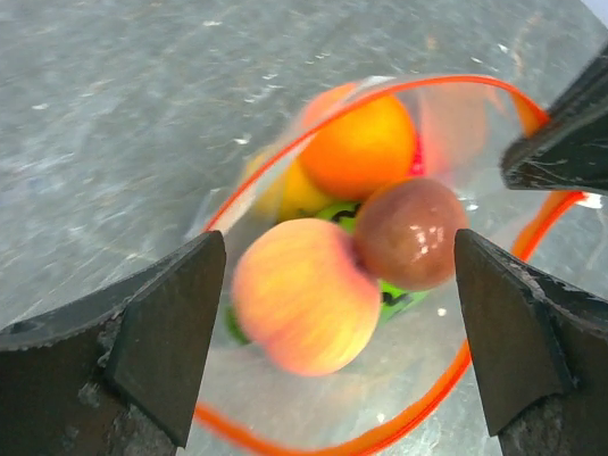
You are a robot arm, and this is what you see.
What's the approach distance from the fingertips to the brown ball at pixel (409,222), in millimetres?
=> about 38 millimetres
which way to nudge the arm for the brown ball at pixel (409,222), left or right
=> right
